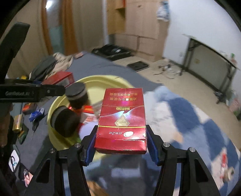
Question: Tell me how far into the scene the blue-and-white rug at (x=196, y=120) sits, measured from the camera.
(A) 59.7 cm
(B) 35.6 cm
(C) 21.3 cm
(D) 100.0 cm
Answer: (C) 21.3 cm

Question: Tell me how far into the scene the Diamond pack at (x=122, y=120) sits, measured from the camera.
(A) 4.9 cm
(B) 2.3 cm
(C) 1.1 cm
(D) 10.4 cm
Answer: (D) 10.4 cm

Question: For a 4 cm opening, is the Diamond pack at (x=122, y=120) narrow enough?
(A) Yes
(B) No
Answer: (B) No

